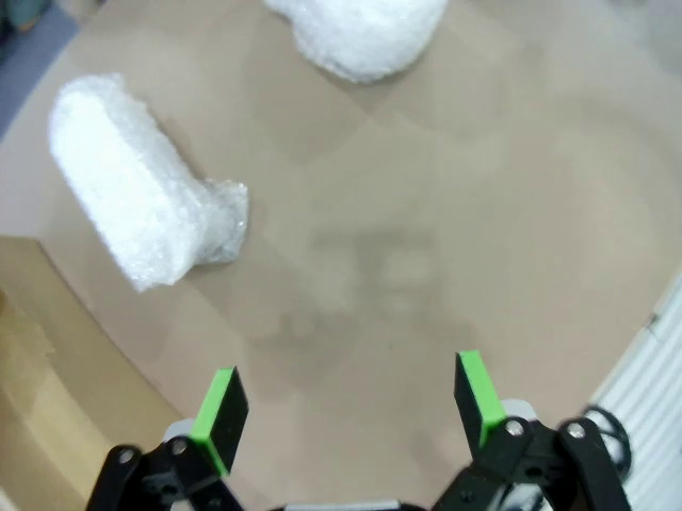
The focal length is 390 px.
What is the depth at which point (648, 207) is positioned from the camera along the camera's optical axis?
244 mm

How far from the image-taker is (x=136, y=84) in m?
0.281

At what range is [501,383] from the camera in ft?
0.836

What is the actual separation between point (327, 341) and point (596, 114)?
27.5 cm

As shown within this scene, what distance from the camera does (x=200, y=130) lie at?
0.899 feet

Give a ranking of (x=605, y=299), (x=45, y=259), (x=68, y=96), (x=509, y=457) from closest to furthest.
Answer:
(x=509, y=457)
(x=68, y=96)
(x=605, y=299)
(x=45, y=259)

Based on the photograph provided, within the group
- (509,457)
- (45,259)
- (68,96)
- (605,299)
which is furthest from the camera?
(45,259)

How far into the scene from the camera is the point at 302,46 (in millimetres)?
249

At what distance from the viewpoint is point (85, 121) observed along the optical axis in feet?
0.659

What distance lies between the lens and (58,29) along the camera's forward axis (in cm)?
29.5

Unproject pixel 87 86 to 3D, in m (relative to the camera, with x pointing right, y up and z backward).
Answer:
(-0.175, 0.120, -0.204)

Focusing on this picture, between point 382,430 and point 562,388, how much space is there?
0.141 metres

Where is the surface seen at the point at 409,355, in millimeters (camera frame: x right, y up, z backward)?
(45, -64, -260)

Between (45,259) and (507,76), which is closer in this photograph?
(507,76)

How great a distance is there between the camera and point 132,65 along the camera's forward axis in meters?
0.282

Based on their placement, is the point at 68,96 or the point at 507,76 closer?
the point at 68,96

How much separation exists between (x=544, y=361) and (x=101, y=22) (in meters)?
0.511

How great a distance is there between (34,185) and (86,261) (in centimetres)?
11.3

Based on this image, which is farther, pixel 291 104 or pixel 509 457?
pixel 291 104

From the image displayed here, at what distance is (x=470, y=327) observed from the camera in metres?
0.257

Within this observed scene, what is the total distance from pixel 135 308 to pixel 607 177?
0.387 metres

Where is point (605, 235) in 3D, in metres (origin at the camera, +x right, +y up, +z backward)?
(0.199, 0.020, -0.248)

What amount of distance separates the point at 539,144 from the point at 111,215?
29.2 centimetres
